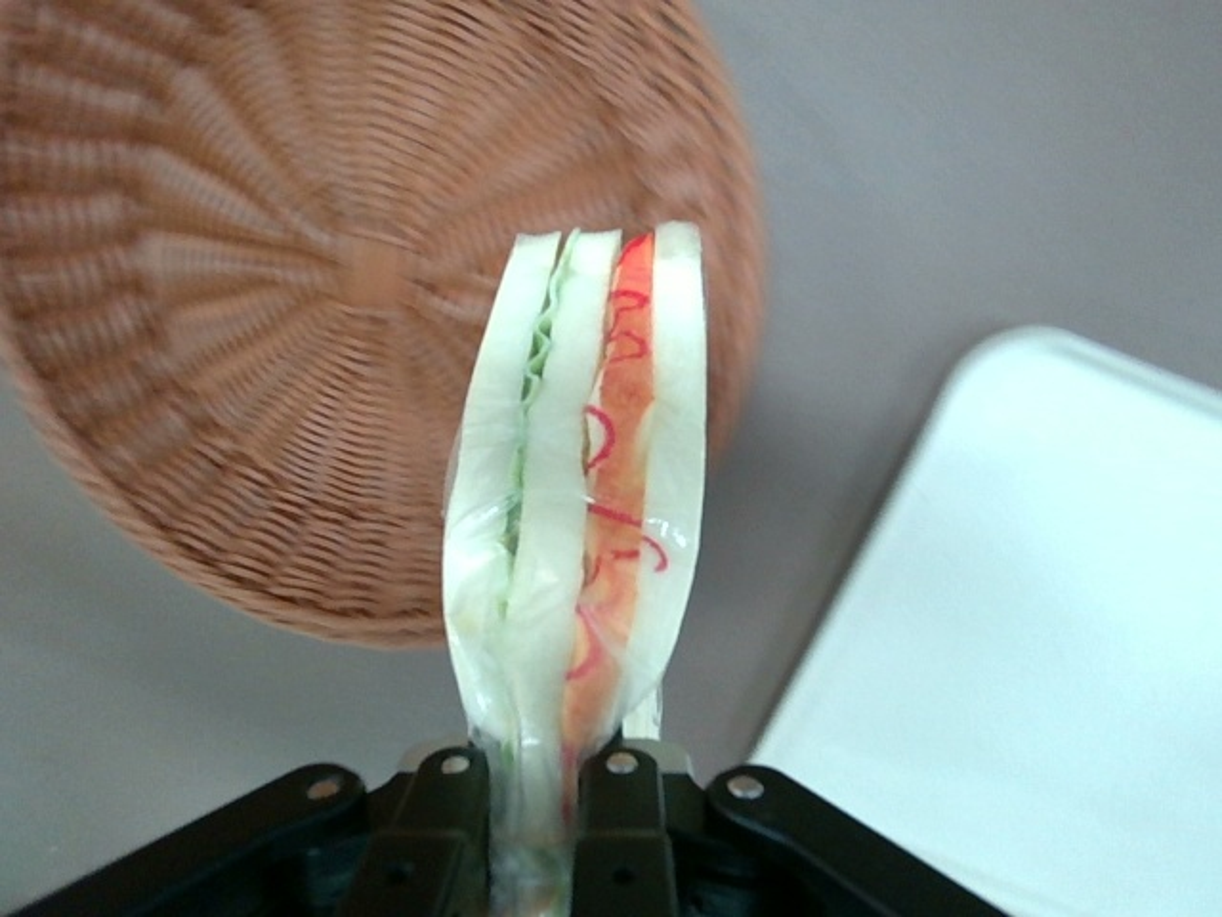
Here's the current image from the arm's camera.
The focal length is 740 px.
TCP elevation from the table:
6.8 inches
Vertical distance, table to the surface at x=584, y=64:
0.7 inches
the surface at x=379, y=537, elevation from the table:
0.7 inches
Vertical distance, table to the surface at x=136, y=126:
0.6 inches
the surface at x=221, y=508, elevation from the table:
1.2 inches
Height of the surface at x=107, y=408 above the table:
1.4 inches
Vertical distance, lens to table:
12.3 inches
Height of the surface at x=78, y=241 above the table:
1.1 inches
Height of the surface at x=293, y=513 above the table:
0.7 inches
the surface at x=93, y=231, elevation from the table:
0.9 inches
